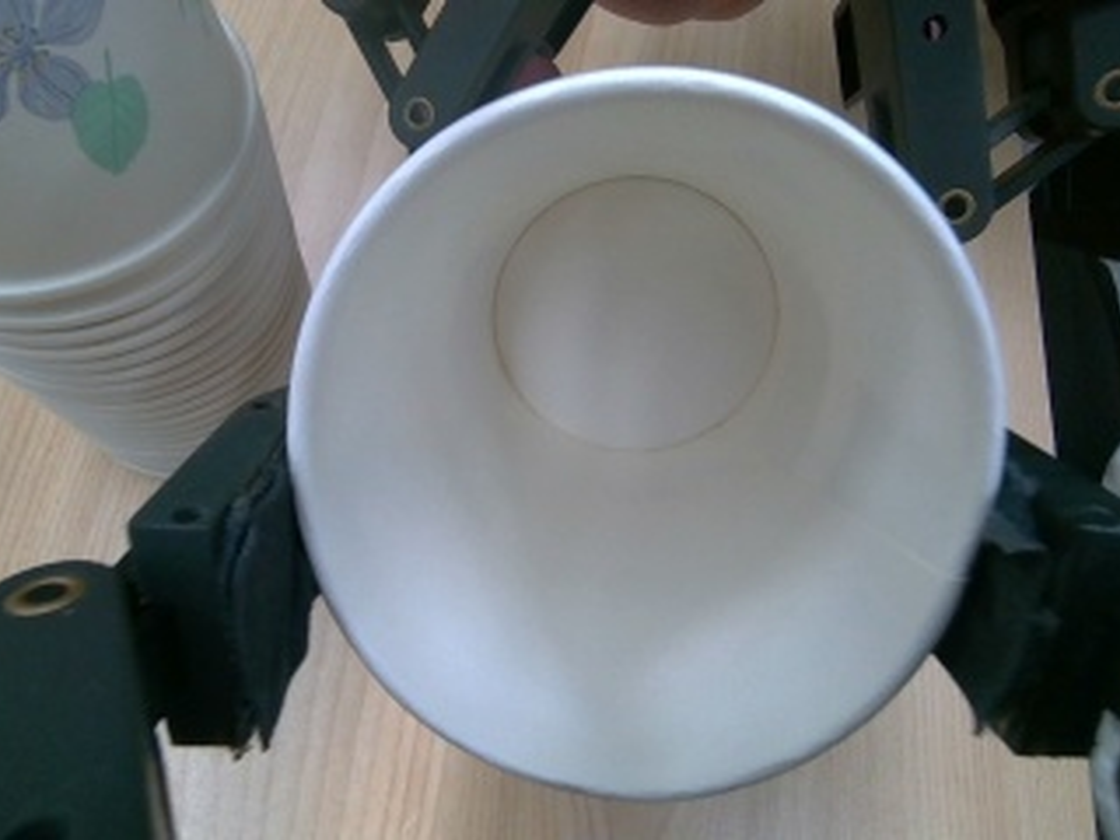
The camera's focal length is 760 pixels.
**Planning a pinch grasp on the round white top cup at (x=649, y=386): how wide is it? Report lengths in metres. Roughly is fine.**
0.07

